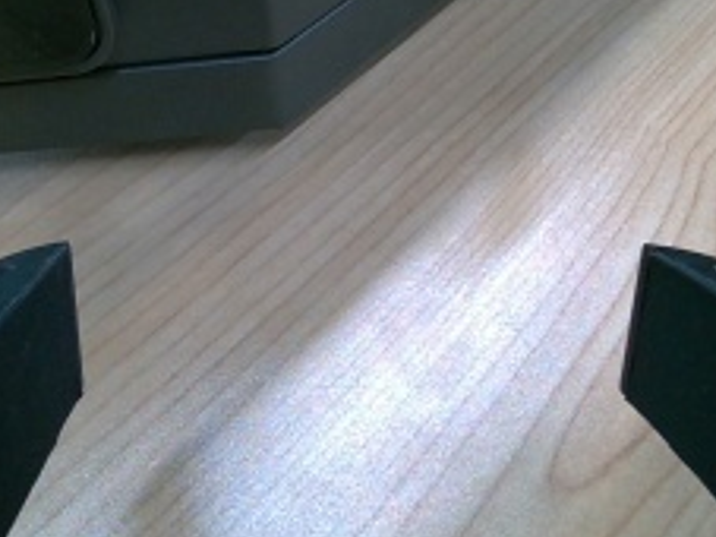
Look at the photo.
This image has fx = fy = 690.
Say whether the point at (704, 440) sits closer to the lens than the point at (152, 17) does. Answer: Yep
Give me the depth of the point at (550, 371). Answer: 146 mm
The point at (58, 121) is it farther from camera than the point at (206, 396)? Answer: Yep
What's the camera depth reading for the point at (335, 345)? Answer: 151 mm
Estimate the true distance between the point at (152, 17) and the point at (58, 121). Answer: 44 mm
